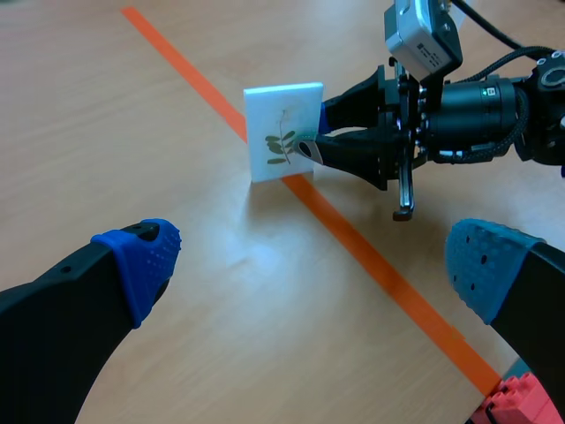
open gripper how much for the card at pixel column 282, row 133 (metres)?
around 0.057 m

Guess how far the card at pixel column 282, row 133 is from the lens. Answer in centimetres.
around 27.9 cm

